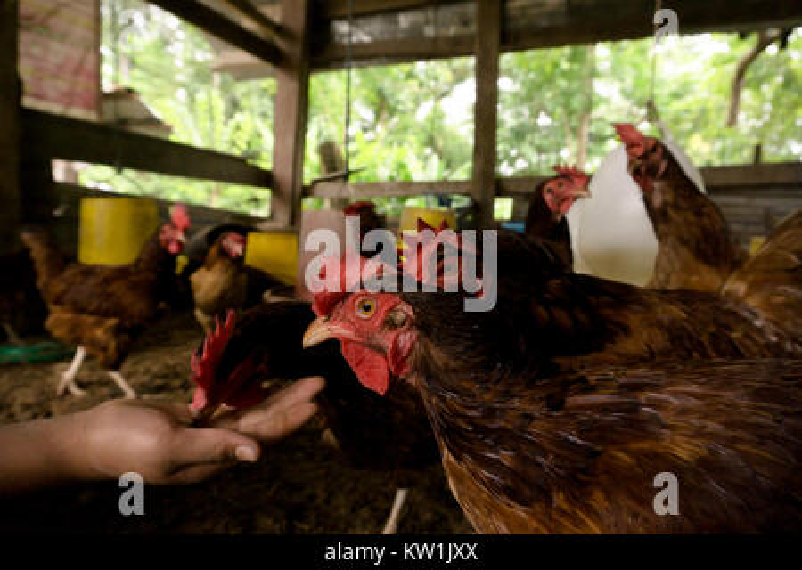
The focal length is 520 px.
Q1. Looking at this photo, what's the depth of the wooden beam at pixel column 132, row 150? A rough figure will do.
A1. 2.5 meters

